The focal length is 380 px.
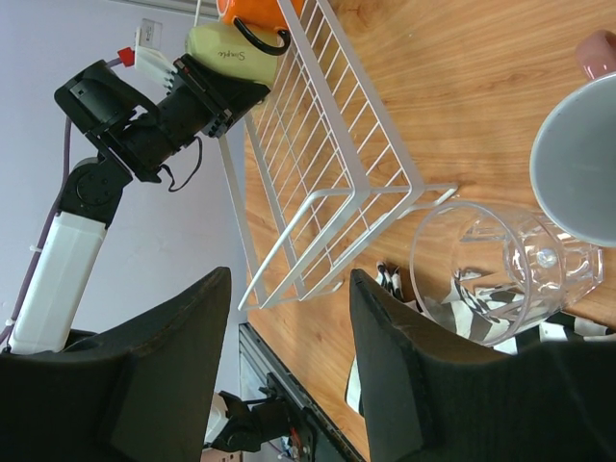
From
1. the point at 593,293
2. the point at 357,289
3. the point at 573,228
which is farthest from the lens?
the point at 593,293

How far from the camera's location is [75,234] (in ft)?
1.37

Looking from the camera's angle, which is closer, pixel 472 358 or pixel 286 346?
pixel 472 358

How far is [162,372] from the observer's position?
0.257 feet

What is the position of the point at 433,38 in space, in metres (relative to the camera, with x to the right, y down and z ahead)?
(0.115, -0.171, 0.333)

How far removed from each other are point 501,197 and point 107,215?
0.41 meters

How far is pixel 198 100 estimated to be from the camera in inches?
18.41

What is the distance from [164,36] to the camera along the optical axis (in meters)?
0.76

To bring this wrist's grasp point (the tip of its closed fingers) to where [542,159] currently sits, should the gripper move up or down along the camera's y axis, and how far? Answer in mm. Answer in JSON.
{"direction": "up", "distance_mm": 52}

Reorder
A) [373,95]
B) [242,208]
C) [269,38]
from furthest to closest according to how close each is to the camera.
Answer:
[242,208], [269,38], [373,95]

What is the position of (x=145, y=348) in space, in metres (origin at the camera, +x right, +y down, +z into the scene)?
(-0.031, 0.023, 0.072)

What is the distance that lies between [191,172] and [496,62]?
0.68 metres

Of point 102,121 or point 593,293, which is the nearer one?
point 593,293

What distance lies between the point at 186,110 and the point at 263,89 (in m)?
0.12

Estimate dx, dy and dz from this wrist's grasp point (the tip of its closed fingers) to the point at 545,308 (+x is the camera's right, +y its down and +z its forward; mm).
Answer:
(143, 26, 62)

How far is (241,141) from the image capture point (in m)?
0.86

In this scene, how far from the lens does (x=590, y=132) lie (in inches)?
6.90

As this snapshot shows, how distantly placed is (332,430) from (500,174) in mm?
458

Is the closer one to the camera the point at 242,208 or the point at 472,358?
the point at 472,358

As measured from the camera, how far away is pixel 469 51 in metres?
0.30

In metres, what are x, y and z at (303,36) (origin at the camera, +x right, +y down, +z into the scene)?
(-0.001, -0.173, 0.334)

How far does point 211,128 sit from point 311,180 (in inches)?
6.28

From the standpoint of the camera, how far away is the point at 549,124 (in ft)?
0.55

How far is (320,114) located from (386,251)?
0.651 feet

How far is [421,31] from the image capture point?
1.131 feet

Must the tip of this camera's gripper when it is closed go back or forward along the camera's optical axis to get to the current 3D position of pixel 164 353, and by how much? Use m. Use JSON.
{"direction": "back", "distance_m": 0.070}

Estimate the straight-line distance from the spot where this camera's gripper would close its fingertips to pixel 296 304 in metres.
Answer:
0.50
